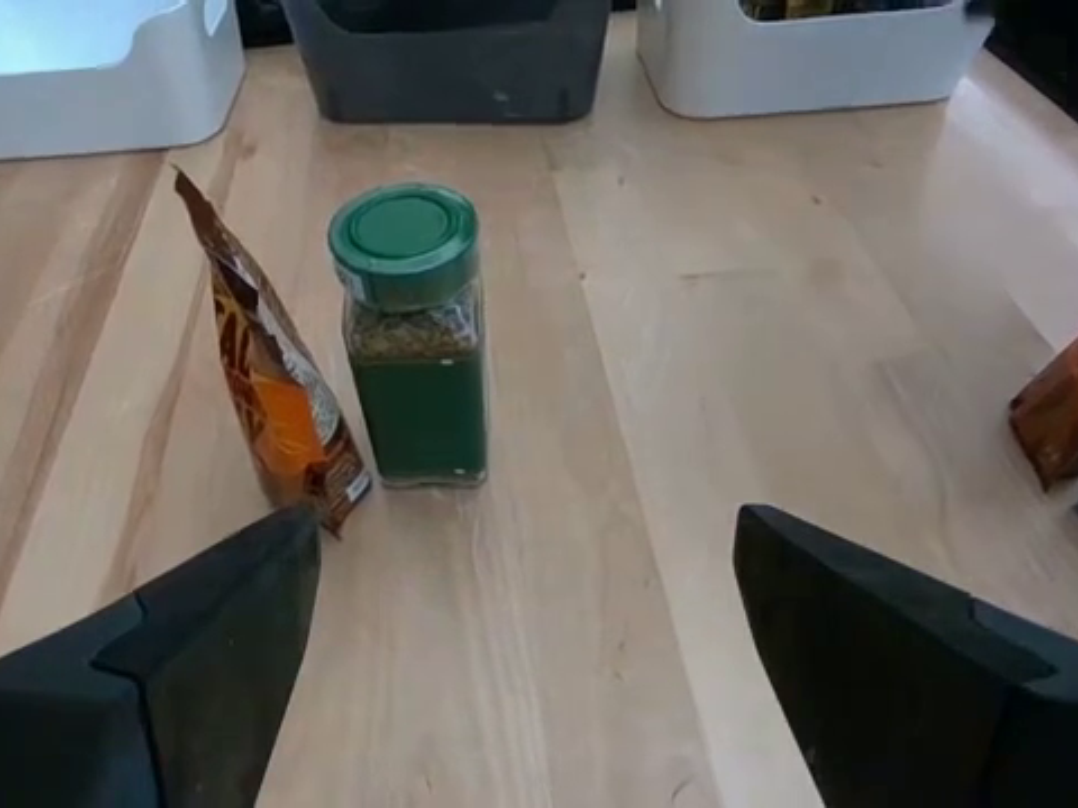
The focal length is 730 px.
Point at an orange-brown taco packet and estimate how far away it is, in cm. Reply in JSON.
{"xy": [313, 472], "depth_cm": 24.5}
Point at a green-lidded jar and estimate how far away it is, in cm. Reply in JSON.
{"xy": [403, 227], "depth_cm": 21.4}
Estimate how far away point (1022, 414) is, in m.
0.276
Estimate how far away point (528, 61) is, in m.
0.421
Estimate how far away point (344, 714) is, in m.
0.229
